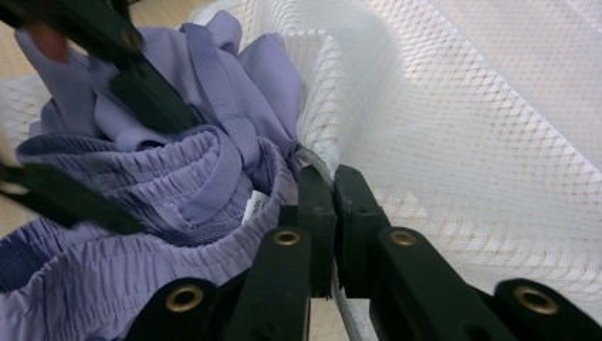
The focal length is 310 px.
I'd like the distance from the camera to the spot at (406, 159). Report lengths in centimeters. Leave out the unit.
21.4

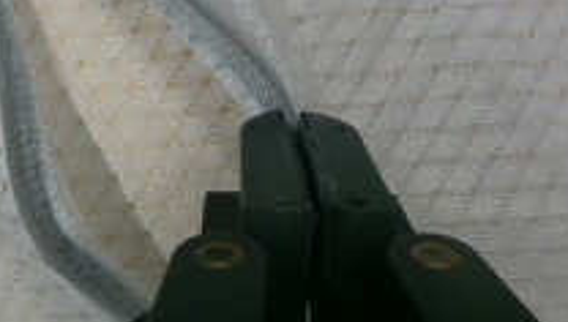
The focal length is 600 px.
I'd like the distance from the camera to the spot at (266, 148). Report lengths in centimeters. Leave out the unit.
9.7

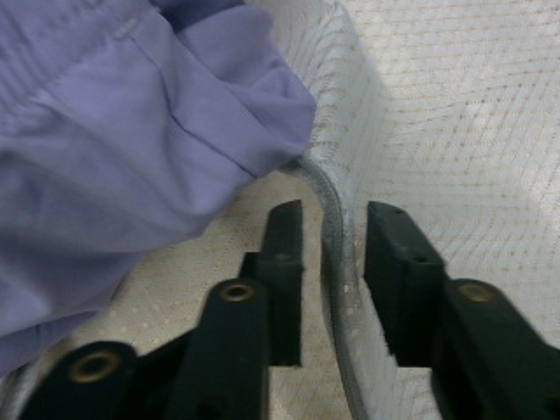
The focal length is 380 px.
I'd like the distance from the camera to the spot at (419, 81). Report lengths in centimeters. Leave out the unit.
17.7

